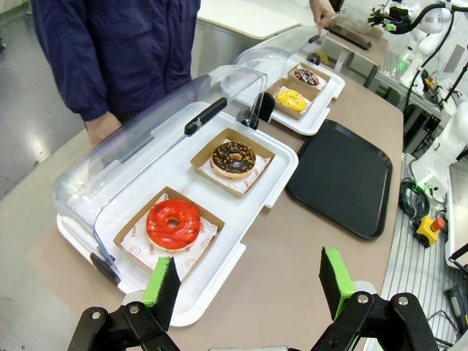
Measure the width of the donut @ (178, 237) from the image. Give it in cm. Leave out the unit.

9.2

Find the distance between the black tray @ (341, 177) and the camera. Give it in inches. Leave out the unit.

24.8

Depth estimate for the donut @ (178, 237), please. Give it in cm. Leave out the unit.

41.8

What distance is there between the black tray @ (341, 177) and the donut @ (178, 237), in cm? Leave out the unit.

43.2

